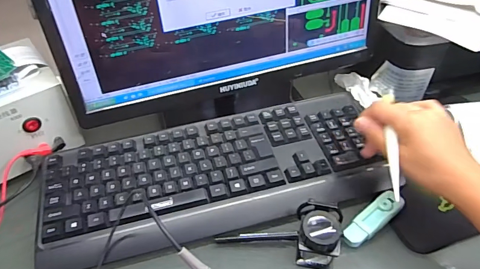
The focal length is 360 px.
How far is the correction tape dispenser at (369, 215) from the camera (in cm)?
41.1
